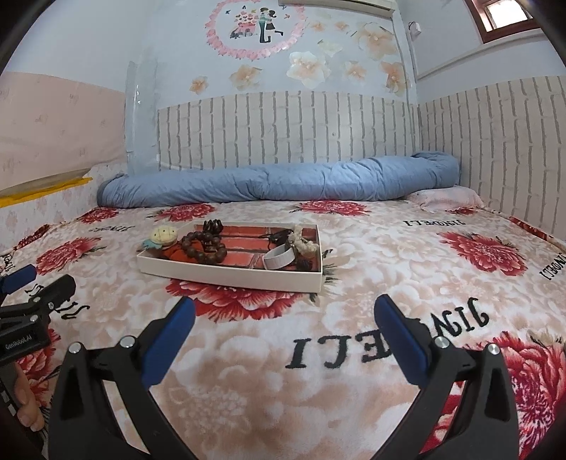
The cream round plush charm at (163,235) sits 14.5 inches from the camera.
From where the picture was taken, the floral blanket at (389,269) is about 13.7 inches away.
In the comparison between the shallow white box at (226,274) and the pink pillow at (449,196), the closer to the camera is the shallow white box.
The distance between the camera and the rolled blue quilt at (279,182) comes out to 36.4 inches.
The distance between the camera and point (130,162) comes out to 47.8 inches.
